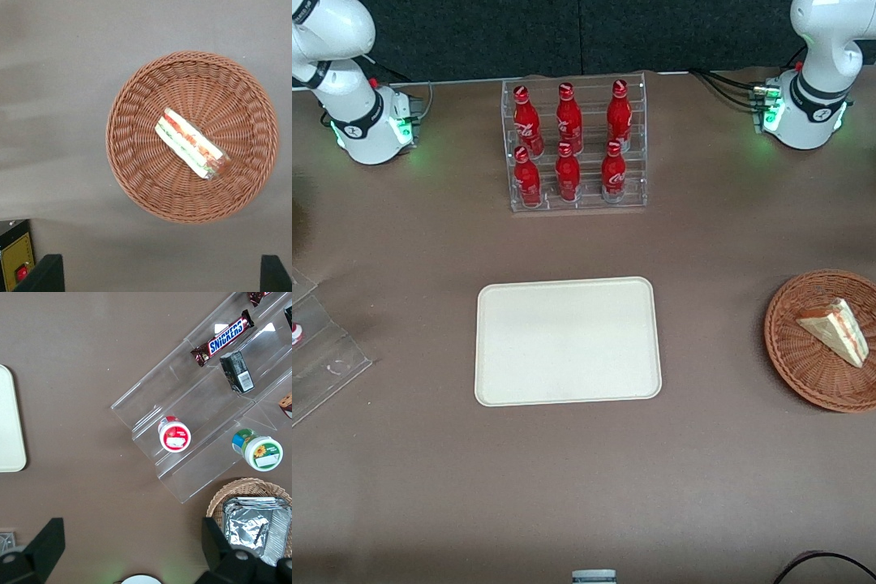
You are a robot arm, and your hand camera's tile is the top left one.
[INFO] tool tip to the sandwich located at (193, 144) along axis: 36.6 centimeters
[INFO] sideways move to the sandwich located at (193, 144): right: 2.1 centimeters
